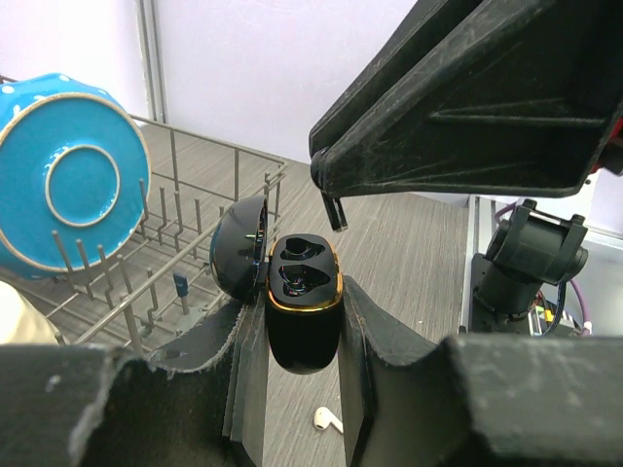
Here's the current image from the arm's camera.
What's the distance between the spot at (328, 264) and the spot at (80, 241) in cm?
I'd say 33.5 cm.
What's the 3D distance the spot at (184, 282) to the spot at (466, 127) in cm?
approx 25.7 cm
Verify: the spot at (142, 15) has smaller depth from the camera than the spot at (184, 282).
No
Need to know the nearer one: the spot at (328, 264) or the spot at (193, 223).
The spot at (328, 264) is nearer the lens.
I'd like the distance from the camera to the spot at (408, 34). [cm]
The spot at (408, 34) sits about 11.8 cm away.
How far off is the spot at (142, 15) from the spot at (408, 34) in cm?
Estimated: 84.8 cm.
Give me the range from the camera to the spot at (80, 241). [cm]
Its depth is about 36.8 cm.
